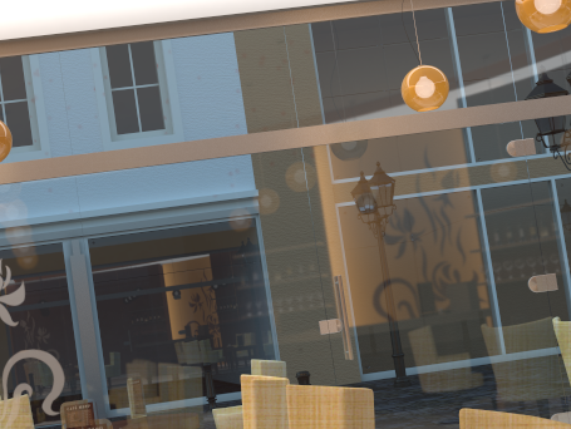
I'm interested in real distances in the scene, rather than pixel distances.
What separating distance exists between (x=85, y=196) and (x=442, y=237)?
2.58 meters

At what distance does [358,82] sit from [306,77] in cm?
38

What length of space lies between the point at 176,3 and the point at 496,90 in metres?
2.43

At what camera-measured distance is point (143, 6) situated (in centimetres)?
791

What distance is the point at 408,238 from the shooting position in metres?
8.19

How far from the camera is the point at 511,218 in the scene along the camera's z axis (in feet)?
27.4

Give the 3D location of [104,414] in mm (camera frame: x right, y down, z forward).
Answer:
(-1248, 1389, 7594)

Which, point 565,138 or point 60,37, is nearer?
point 60,37

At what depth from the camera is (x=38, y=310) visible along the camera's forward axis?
7586mm

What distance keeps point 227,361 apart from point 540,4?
348 centimetres

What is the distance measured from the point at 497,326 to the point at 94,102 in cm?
331

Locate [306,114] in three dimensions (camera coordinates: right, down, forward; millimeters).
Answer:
(146, -717, 8147)

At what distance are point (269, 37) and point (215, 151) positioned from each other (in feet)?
3.06

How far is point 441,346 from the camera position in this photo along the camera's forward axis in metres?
8.14

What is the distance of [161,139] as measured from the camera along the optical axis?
7.91m

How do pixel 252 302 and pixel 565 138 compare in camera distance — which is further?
pixel 565 138

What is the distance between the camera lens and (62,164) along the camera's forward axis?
773 centimetres

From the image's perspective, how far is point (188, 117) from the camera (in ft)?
26.1

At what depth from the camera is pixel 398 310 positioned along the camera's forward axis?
8.10 meters

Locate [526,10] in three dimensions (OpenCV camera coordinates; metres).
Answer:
(1.13, -0.96, 5.51)
